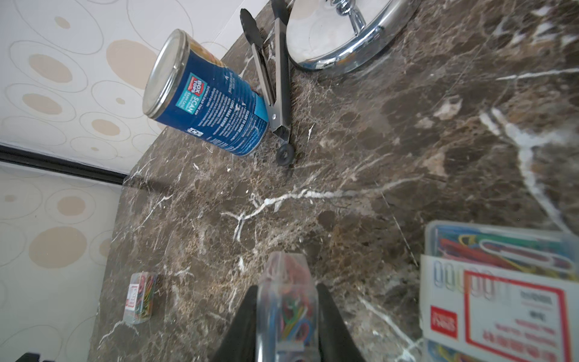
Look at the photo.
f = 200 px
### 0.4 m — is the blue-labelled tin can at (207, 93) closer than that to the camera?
yes

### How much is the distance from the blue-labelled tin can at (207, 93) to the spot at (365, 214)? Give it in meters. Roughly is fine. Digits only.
0.17

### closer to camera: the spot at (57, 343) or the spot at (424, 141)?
spot at (424, 141)

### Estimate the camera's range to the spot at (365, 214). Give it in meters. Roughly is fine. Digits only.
0.15

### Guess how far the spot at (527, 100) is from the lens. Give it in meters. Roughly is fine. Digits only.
0.11

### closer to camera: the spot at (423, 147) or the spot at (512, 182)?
spot at (512, 182)

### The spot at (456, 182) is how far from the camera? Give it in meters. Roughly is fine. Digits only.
0.12

